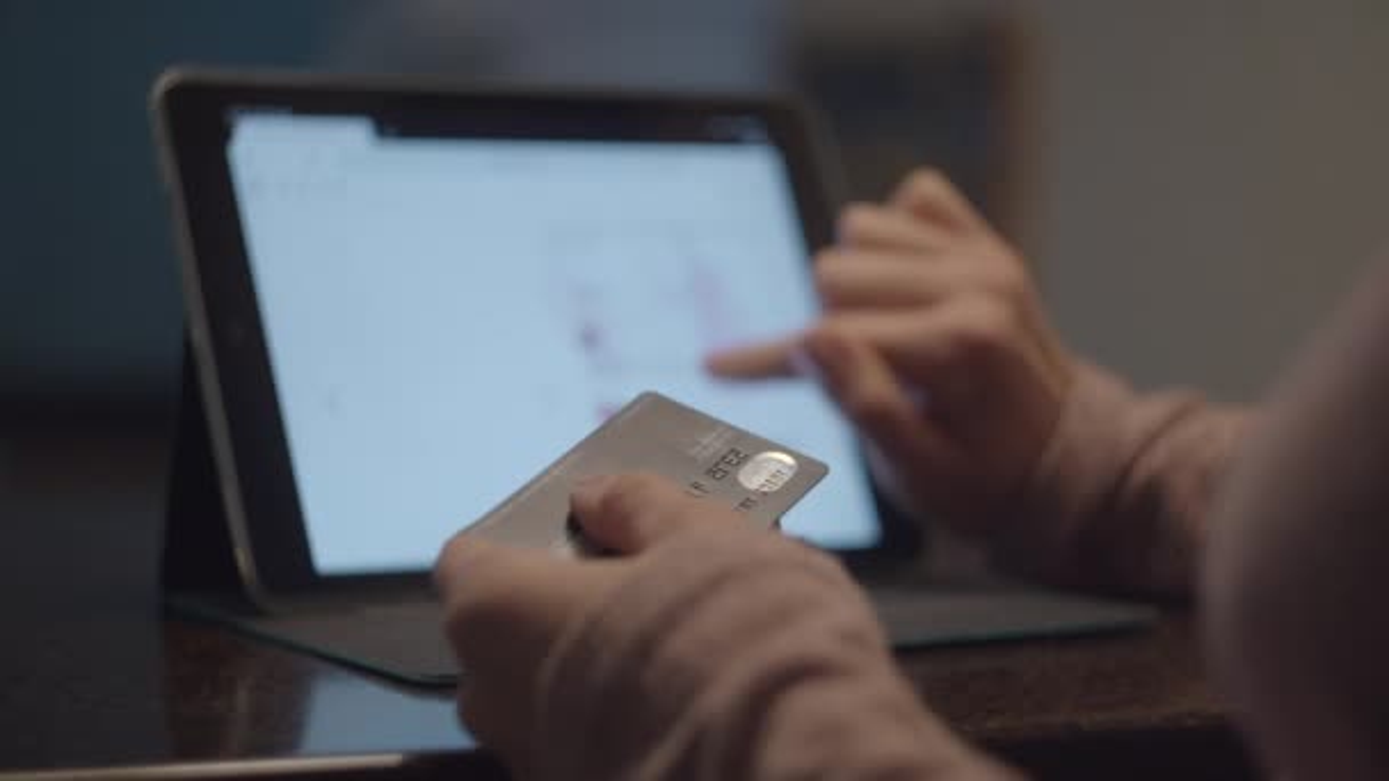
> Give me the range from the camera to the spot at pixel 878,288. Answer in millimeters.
approximately 742 millimeters
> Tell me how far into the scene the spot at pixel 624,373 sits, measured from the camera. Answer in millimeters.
approximately 696 millimeters
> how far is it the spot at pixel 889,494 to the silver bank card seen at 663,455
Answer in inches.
approximately 7.3 inches
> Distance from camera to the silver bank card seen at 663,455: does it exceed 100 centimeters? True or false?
false
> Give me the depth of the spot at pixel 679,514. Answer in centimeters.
approximately 52.5 centimeters
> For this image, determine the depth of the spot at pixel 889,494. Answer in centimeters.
approximately 74.5 centimeters
